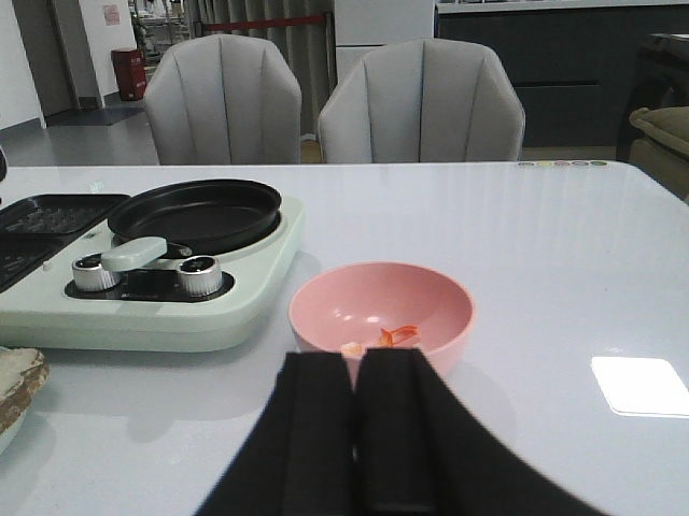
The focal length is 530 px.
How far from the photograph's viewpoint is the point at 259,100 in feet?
5.677

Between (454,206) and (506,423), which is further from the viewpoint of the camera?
(454,206)

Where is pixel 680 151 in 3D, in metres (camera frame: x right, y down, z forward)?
(0.847, -0.236, 1.336)

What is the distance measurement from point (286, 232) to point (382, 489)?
43.0cm

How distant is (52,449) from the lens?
34.3cm

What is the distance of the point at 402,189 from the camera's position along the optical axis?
30.60 inches

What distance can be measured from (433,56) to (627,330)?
3.297 ft

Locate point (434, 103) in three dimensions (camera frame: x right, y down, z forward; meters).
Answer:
(0.226, -0.346, 1.295)

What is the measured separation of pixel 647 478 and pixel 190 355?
0.325 m

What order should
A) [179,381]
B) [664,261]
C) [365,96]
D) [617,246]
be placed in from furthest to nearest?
[365,96], [617,246], [664,261], [179,381]

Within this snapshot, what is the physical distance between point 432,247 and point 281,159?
1.226 meters

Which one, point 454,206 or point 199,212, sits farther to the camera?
point 454,206

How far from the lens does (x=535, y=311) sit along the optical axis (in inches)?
18.48

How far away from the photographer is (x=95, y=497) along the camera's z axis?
309mm

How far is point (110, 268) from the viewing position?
37.2 centimetres

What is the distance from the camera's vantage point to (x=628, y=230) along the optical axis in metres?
0.615

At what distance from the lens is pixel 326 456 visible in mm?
81

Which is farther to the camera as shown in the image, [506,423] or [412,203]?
[412,203]

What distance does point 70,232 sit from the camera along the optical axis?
0.518 meters

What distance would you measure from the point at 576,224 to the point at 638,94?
1.605m

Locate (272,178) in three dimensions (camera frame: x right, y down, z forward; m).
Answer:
(-0.110, -0.107, 0.848)

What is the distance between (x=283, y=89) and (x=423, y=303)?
137.1 cm

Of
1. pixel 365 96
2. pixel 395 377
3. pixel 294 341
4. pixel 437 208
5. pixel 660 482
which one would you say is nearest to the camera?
pixel 395 377
